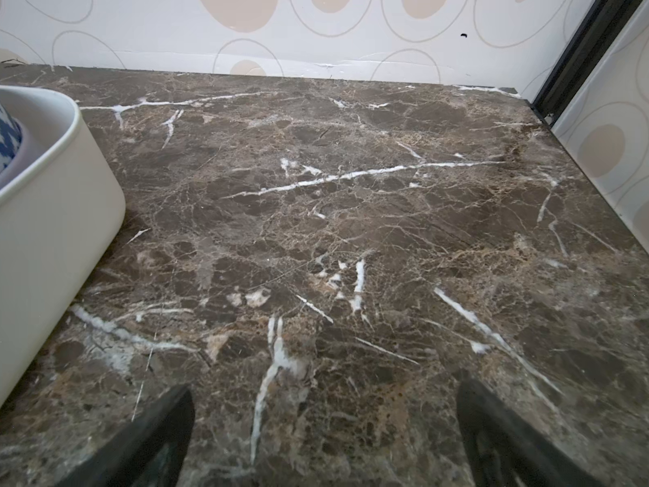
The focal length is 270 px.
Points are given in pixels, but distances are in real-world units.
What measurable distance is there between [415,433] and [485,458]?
71 mm

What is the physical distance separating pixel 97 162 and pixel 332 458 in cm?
21.6

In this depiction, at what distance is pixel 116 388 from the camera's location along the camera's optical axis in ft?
0.498

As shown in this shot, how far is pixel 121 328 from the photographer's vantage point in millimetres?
170

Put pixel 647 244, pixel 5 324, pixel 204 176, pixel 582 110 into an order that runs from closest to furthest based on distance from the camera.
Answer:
pixel 5 324
pixel 204 176
pixel 647 244
pixel 582 110

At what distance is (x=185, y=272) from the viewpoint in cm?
19.4

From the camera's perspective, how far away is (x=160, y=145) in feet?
0.908

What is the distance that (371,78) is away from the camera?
37.6 cm

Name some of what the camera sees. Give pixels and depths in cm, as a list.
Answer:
- bin [21,253]: 13.8 cm

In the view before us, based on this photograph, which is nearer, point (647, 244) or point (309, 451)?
point (309, 451)

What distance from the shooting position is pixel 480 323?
178mm

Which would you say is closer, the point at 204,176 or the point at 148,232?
the point at 148,232

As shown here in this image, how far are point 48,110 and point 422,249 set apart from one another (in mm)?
279

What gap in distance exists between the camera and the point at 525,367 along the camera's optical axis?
163mm

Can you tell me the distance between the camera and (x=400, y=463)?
136 mm

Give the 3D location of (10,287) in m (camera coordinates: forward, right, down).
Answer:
(0.135, -0.154, 0.020)

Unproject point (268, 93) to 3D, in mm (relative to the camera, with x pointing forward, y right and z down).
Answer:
(343, -70, -177)

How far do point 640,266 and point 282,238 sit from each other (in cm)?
27.7
